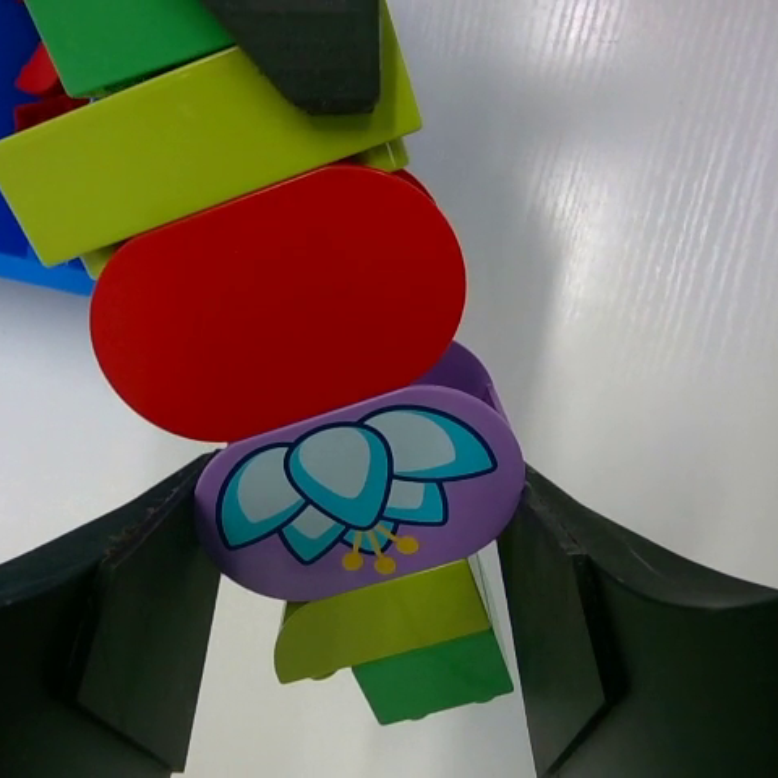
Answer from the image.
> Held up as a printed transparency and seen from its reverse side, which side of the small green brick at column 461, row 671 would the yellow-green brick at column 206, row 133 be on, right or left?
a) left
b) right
b
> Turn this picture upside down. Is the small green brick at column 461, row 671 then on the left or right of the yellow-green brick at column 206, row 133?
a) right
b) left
b
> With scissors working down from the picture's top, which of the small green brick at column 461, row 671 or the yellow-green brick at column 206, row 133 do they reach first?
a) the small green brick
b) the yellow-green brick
b
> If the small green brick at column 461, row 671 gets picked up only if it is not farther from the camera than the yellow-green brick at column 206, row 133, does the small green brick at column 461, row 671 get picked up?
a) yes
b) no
b
